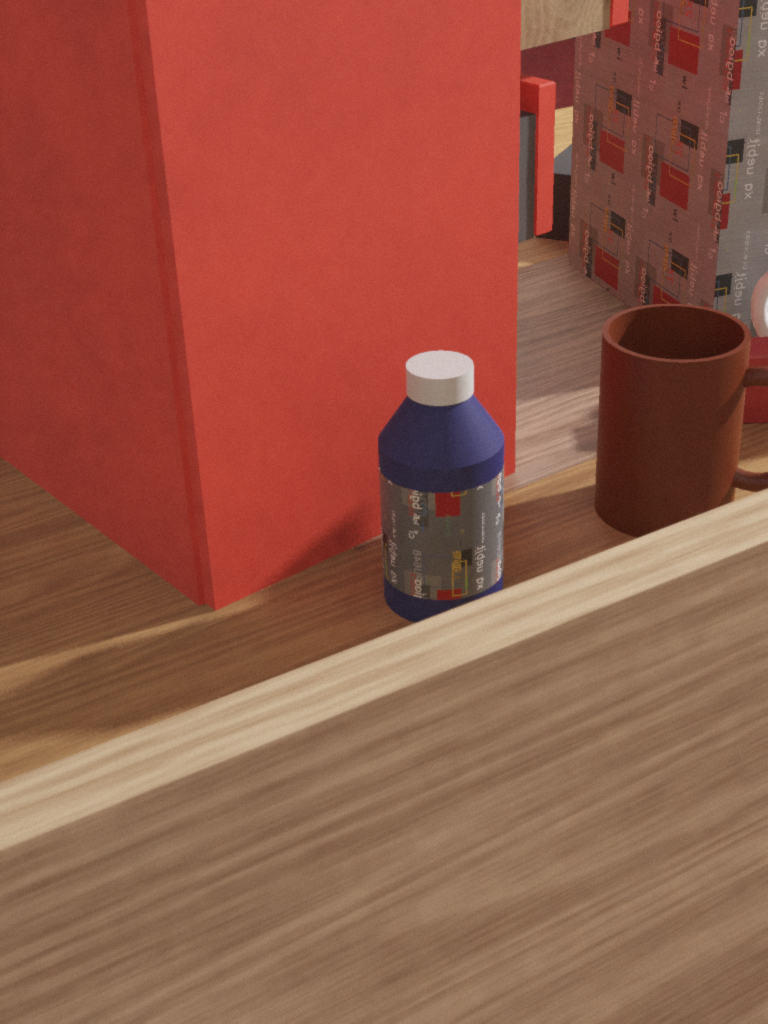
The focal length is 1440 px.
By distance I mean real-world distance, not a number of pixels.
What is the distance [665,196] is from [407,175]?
306 mm

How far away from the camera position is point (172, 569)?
70.6 cm

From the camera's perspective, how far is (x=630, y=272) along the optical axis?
98.4cm

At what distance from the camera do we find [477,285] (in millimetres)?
725

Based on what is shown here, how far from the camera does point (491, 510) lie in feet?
2.147

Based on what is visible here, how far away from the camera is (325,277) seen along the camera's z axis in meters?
0.659

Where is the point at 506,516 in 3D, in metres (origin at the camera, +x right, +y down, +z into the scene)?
(0.065, 0.002, 0.759)

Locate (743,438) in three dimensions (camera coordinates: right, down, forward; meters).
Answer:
(0.206, -0.042, 0.825)

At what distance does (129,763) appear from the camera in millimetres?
308

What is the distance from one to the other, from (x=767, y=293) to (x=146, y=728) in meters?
0.640

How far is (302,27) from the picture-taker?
0.600 m

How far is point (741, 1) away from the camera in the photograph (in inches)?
31.48

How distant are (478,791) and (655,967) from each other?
121 millimetres

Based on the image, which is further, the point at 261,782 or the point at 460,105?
the point at 460,105

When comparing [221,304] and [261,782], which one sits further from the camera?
[221,304]

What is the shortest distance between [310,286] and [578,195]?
1.429 feet

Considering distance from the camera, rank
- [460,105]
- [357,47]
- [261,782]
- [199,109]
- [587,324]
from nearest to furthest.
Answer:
[261,782] → [199,109] → [357,47] → [460,105] → [587,324]
